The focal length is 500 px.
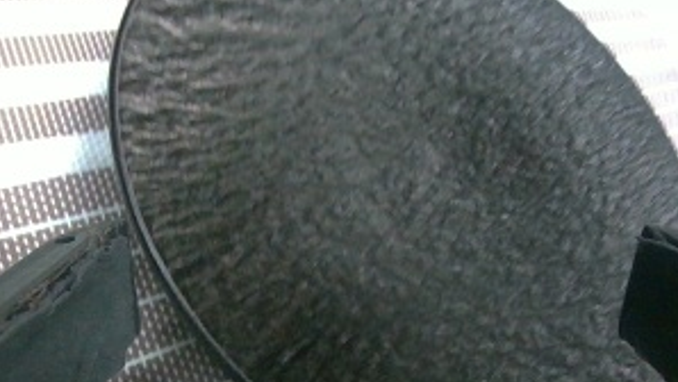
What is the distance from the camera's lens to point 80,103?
0.133 meters

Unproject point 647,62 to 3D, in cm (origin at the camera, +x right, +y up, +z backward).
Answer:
(17.3, 7.2, -28.4)

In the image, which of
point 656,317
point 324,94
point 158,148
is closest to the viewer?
point 656,317

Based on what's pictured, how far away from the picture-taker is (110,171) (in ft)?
0.420

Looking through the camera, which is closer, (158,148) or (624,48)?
(158,148)

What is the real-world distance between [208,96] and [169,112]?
14 millimetres

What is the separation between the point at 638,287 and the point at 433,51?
0.126m

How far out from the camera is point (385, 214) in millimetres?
145

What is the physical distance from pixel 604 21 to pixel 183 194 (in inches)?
10.63

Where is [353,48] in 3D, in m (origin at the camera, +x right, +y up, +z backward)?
(0.005, 0.048, -0.170)

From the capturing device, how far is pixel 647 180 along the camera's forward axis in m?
0.194

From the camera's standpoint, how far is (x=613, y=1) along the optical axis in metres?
0.303

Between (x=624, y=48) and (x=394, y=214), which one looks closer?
(x=394, y=214)

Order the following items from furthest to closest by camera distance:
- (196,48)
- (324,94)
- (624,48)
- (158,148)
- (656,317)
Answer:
1. (624,48)
2. (324,94)
3. (196,48)
4. (158,148)
5. (656,317)

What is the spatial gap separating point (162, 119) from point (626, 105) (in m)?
0.185

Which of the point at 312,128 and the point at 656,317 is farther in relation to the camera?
the point at 312,128

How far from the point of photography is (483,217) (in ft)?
0.530

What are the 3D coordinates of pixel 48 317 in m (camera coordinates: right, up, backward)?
(-0.037, -0.016, -0.062)

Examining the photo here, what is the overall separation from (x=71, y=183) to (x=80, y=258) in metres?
0.059

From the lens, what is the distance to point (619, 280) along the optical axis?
6.62 inches

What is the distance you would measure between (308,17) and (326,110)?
35 millimetres

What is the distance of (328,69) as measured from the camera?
16.1cm

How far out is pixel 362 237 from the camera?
0.138 m
